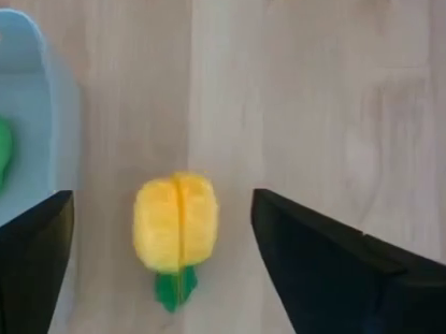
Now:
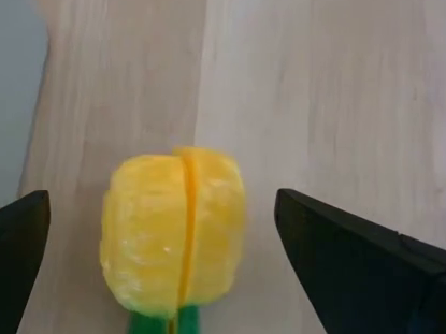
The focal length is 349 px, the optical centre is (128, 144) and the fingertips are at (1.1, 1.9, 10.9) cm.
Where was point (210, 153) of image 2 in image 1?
[192, 178]
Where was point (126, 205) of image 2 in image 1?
[145, 213]
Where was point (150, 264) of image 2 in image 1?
[161, 245]
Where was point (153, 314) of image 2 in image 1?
[166, 272]
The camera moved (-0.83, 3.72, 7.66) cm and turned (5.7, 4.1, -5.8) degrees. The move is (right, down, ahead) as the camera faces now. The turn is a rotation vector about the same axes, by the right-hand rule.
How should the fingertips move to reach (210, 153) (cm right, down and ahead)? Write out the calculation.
Same point in image 1: (192, 178)
Lens distortion: small
With the camera's turn undone = (192, 178) rotated by (-5.7, -4.1, 5.8) degrees = (162, 218)
Shift in y = 218 - 153 = 65 px
Pixels from centre = 218 - 144 = 74 px
Depth = (focal length · move down - pixels from centre · move ahead) / shift = (349 · 3.72 - 74 · 7.66) / 65 = (1298.28 - 566.84) / 65 = 731.44 / 65 = 11.3 cm
Right of the camera = (x - centre x) · depth / focal length = (210 - 128) · 11.3 / 349 = 2.7 cm
Down from the camera = (y - centre y) · depth / focal length = (153 - 144) · 11.3 / 349 = 0.3 cm
Offset = (right, down, depth) - fingertips = (2.7, 0.3, 11.3) - (1.1, 1.9, 10.9) = (1.6, -1.6, 0.4) cm
Is that point where the fingertips would close? maybe
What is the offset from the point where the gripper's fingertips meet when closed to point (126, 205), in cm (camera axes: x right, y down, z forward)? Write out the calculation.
Same point in image 1: (145, 213)
Lens distortion: small
With the camera's turn undone = (145, 213) rotated by (-5.7, -4.1, 5.8) degrees = (111, 250)
Shift in y = 250 - 205 = 45 px
Pixels from centre = 250 - 144 = 106 px
Depth = (focal length · move down - pixels from centre · move ahead) / shift = (349 · 3.72 - 106 · 7.66) / 45 = (1298.28 - 811.96) / 45 = 486.32 / 45 = 10.8 cm
Right of the camera = (x - centre x) · depth / focal length = (126 - 128) · 10.8 / 349 = -0.1 cm
Down from the camera = (y - centre y) · depth / focal length = (205 - 144) · 10.8 / 349 = 1.9 cm
Offset = (right, down, depth) - fingertips = (-0.1, 1.9, 10.8) - (1.1, 1.9, 10.9) = (-1.2, 0.0, -0.1) cm
Is that point where the fingertips would close? yes
